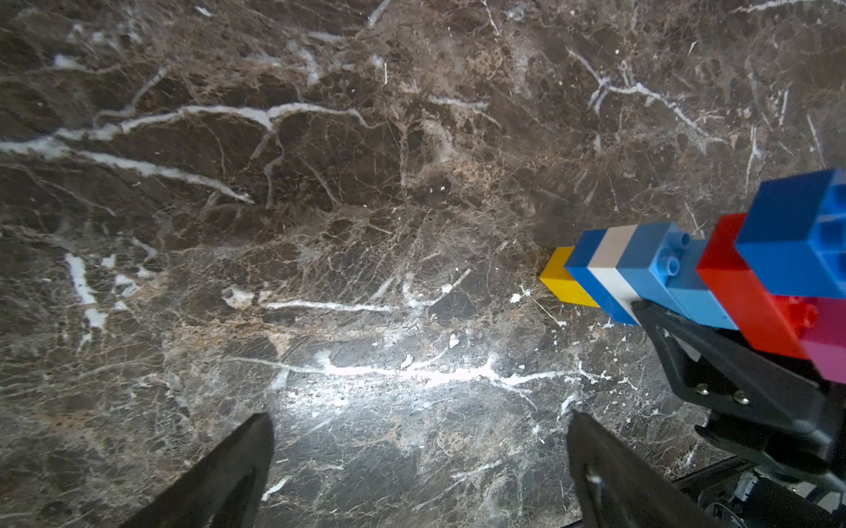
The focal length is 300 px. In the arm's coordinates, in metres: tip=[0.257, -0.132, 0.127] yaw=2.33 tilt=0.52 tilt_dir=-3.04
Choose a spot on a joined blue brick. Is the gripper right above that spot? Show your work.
Joined blue brick: at (650, 261)
Spot straight below the gripper: (363, 331)
Gap right in the image ≈ 0.138 m
Gap up in the image ≈ 0.048 m
Image right, in the arm's axes = (cos(yaw), sin(yaw)) = (cos(2.33), sin(2.33)) = (-0.688, 0.725)
Image up, in the arm's axes = (-sin(yaw), cos(yaw)) = (-0.725, -0.688)
Move = gap right × image right + gap up × image up = 0.138 × (-0.688, 0.725) + 0.048 × (-0.725, -0.688) = (-0.130, 0.067) m
Target = tip + move = (0.257, -0.132) + (-0.130, 0.067) = (0.127, -0.065) m
Distance to move = √((-0.130)² + 0.067²) = 0.146 m
Lined up (within 0.02 m)? 0.146 ≥ 0.02, so no
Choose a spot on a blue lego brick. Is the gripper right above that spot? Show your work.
Blue lego brick: at (591, 237)
Spot straight below the gripper: (363, 331)
Gap right in the image ≈ 0.149 m
Gap up in the image ≈ 0.061 m
Image right, in the arm's axes = (cos(yaw), sin(yaw)) = (cos(2.33), sin(2.33)) = (-0.688, 0.725)
Image up, in the arm's axes = (-sin(yaw), cos(yaw)) = (-0.725, -0.688)
Move = gap right × image right + gap up × image up = 0.149 × (-0.688, 0.725) + 0.061 × (-0.725, -0.688) = (-0.147, 0.066) m
Target = tip + move = (0.257, -0.132) + (-0.147, 0.066) = (0.110, -0.066) m
Distance to move = √((-0.147)² + 0.066²) = 0.161 m
Lined up (within 0.02 m)? 0.161 ≥ 0.02, so no
